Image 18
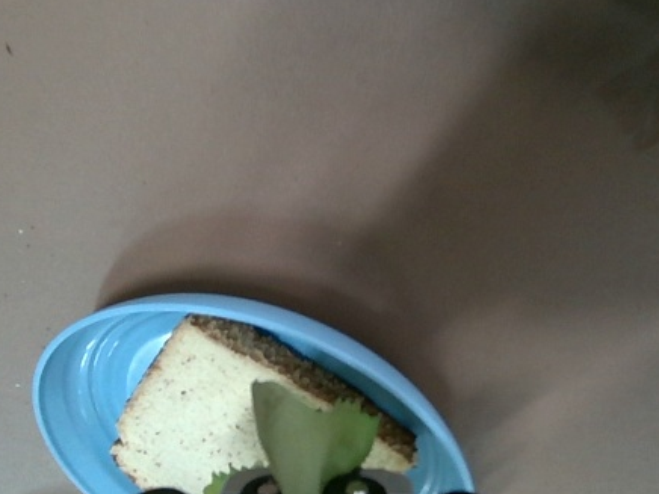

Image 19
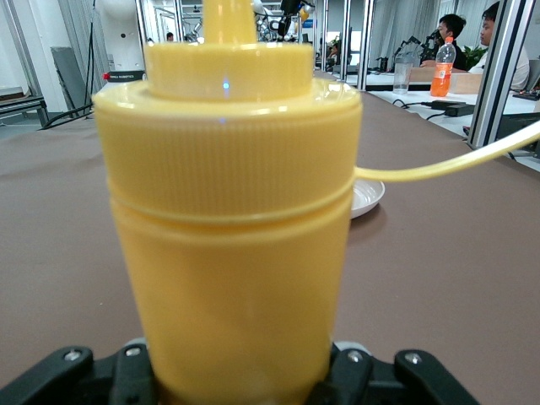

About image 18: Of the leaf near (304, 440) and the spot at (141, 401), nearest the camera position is the leaf near (304, 440).
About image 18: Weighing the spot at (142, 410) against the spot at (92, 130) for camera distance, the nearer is the spot at (92, 130).
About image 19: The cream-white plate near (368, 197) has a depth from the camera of 18 inches.
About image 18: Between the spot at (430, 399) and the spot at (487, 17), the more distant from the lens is the spot at (430, 399).
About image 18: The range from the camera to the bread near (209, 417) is 10 inches.
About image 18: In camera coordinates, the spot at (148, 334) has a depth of 10 inches.
